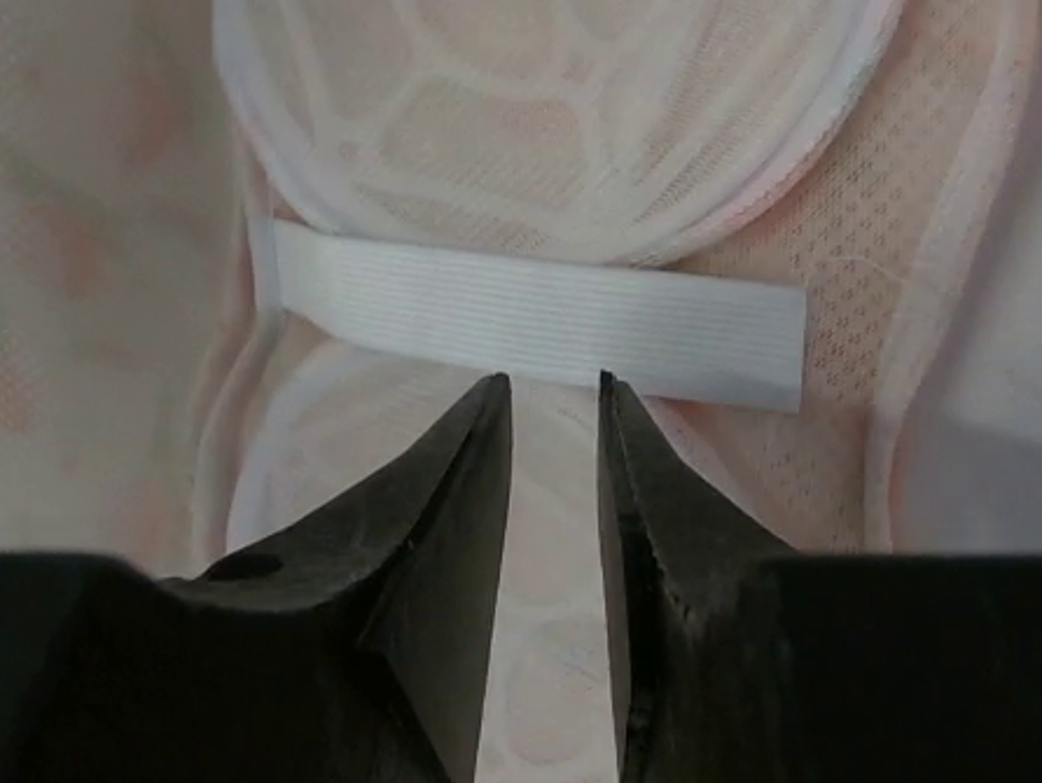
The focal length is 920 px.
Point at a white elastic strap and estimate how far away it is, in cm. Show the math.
Position in the image: (533, 328)
Edges: (518, 372), (533, 261)
Span in the image = √((533 - 518)² + (372 - 261)²) = 112 px
Actual span ≈ 2.3 cm
Depth = focal length · actual span / span in the image = 920 · 2.3 / 112 = 18.9 cm
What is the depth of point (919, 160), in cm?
15.5
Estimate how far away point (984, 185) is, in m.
0.15
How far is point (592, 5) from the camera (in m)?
0.18
